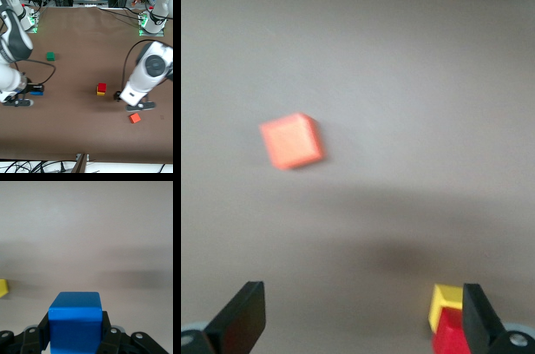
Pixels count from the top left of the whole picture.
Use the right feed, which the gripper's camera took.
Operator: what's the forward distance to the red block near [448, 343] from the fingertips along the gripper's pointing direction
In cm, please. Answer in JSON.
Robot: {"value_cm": 16.8}
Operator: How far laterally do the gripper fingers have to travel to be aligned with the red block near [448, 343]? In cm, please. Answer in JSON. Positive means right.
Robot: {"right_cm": 7.4}
